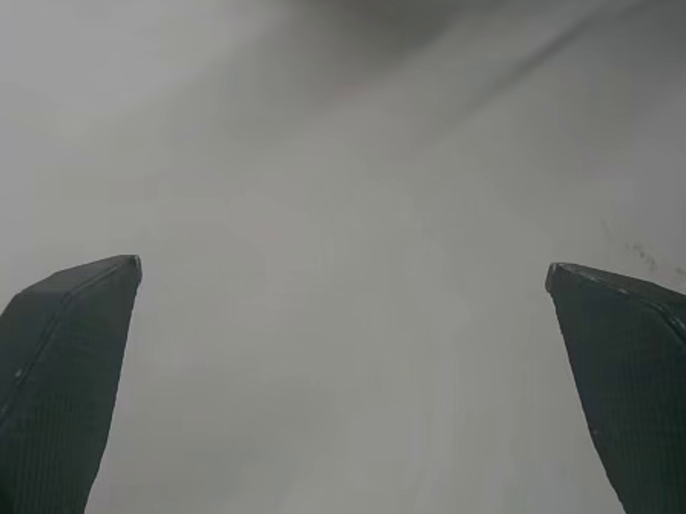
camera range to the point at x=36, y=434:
6 centimetres
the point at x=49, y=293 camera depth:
7 centimetres
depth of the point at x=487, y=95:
27 centimetres
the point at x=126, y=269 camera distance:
9 centimetres
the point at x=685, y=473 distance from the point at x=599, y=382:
2 centimetres
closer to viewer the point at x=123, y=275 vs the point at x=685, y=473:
The point at x=685, y=473
